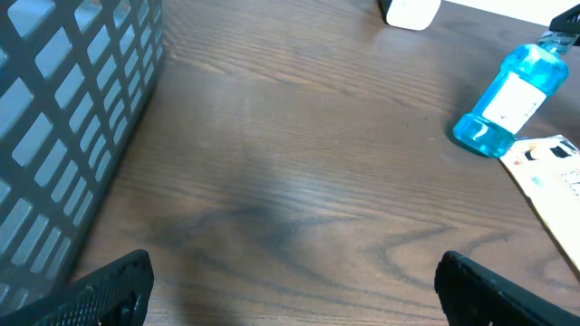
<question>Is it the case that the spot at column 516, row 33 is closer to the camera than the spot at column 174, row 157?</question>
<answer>nope</answer>
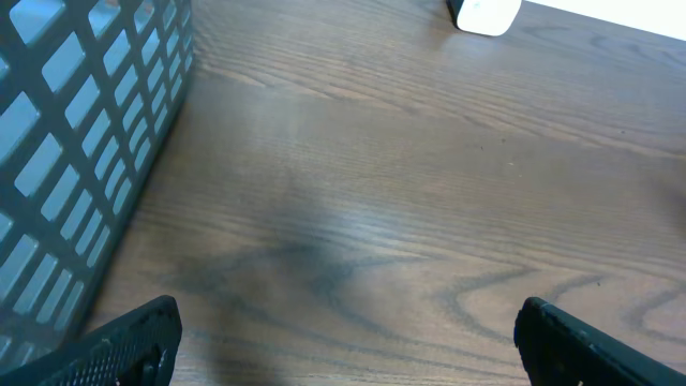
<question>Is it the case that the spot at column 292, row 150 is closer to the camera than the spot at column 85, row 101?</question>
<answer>nope</answer>
